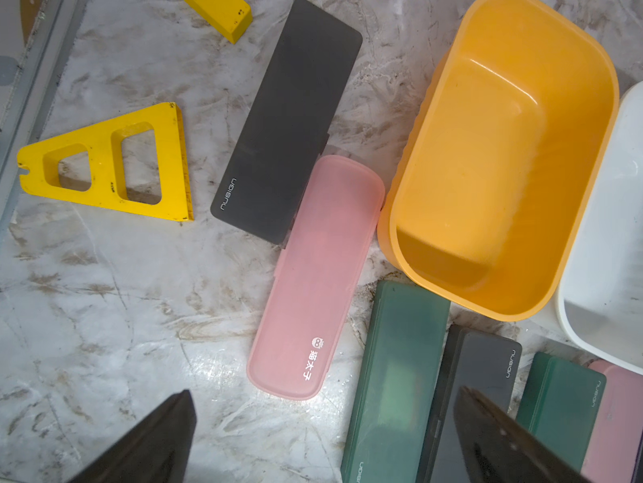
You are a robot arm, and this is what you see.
> Along the viewing direction, how far away is the point at (364, 265) (cm)?
27.3
> Please determine how far apart the point at (143, 67) and the point at (552, 83) are. Use cm.
39.4
> depth from camera for the point at (124, 345)
Use cm.
24.3
> What is the depth value of the point at (110, 49) (cm)?
24.6
> Could you work out the distance between the point at (130, 155) and the point at (364, 265) (cm)?
23.6
> How far is the point at (124, 345) away from the point at (205, 324) (cm)?
7.1
> Tell me how far into the scene the point at (143, 67) sits, measured from the camera. Use cm.
25.0
